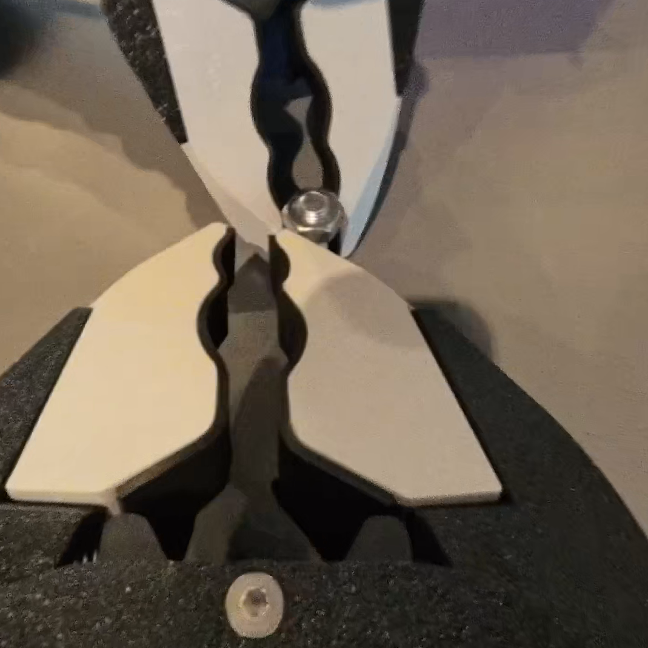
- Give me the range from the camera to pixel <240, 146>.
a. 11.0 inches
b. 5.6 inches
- b
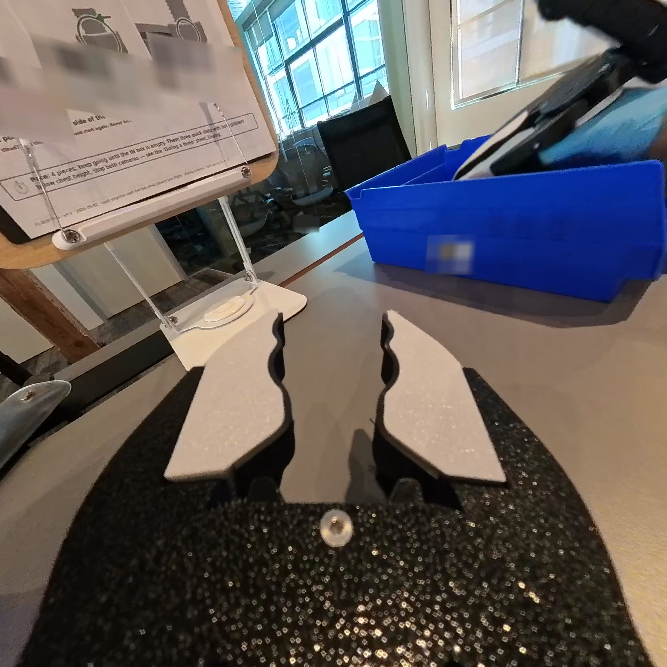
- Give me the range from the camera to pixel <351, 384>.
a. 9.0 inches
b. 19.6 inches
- a
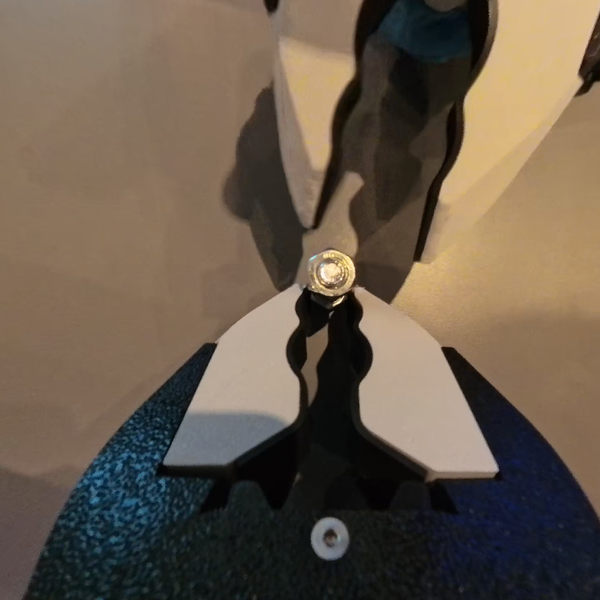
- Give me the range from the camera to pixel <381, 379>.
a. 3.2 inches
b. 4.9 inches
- a
